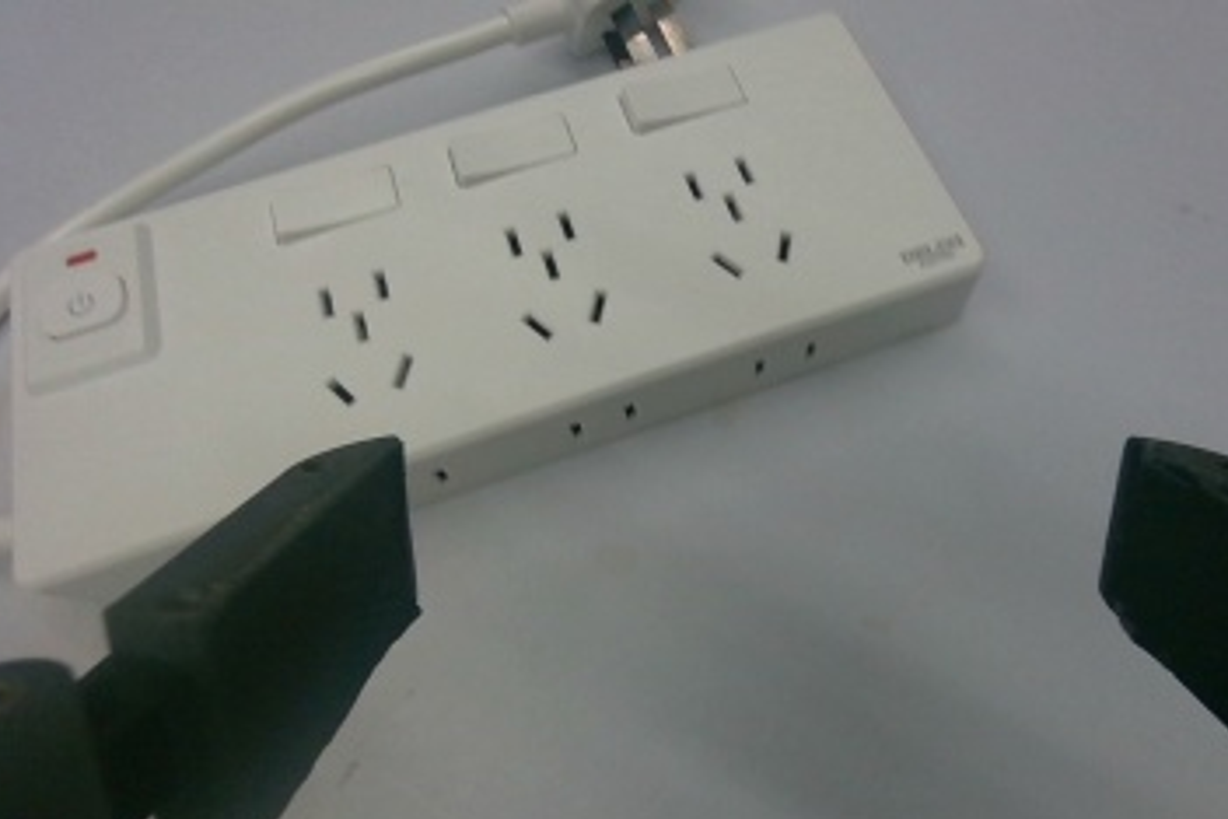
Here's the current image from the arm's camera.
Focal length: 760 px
The power strip length?
A: 21.1 cm
B: 12.7 cm
Answer: A
Depth to the power strip, please.
A: 16.9 cm
B: 34.3 cm
Answer: A
